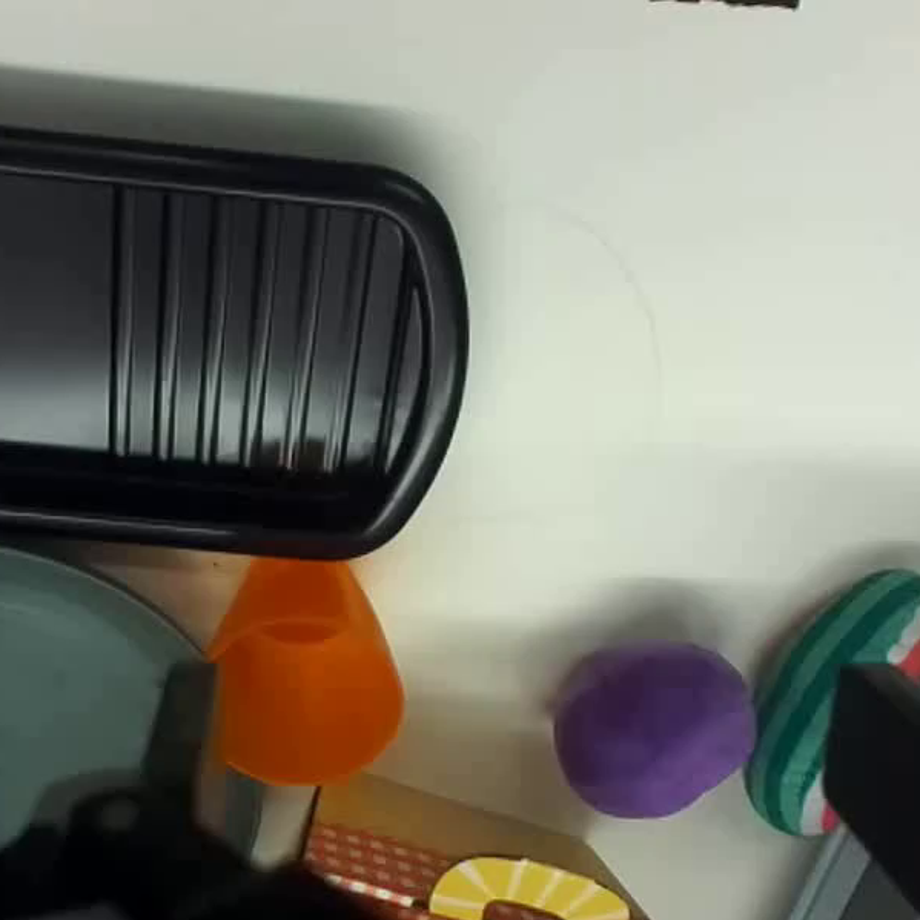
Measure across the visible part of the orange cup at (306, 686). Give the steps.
Physical span ≈ 9.0 cm
Edges: (306, 562), (306, 785)
Span in the image = 785 − 562 = 223 px
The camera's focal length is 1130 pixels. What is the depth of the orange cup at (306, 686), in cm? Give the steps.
Depth = focal length × physical span / span in the image = 1130 × 9.0 / 223 = 45.6 cm
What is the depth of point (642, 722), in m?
0.454
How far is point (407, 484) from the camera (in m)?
0.427
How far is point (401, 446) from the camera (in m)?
0.425
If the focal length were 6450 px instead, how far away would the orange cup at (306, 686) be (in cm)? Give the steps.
Depth = focal length × physical span / span in the image = 6450 × 9.0 / 223 = 260.3 cm
